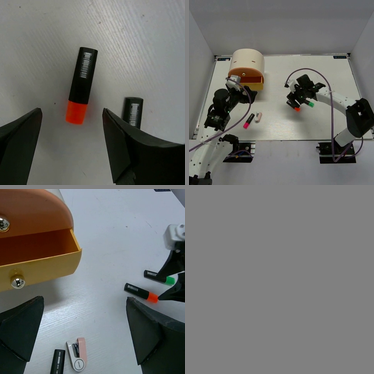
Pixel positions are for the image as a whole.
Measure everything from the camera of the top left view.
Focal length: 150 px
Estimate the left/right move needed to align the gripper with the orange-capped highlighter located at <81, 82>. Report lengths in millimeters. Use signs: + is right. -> 10
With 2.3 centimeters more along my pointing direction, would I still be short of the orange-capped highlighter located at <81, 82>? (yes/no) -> yes
